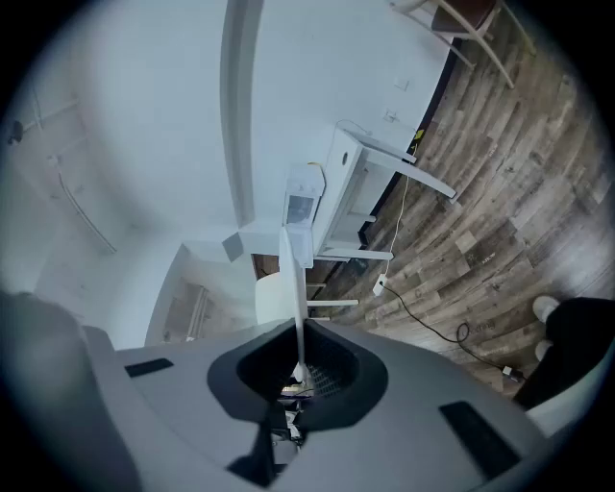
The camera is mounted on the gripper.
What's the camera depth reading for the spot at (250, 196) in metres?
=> 1.32 metres.
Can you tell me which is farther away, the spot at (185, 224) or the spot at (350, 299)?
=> The spot at (350, 299).
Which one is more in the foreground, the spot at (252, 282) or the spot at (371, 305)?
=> The spot at (371, 305).
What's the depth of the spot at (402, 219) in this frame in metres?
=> 1.17 metres.
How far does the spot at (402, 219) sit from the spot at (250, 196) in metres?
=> 1.45 metres.
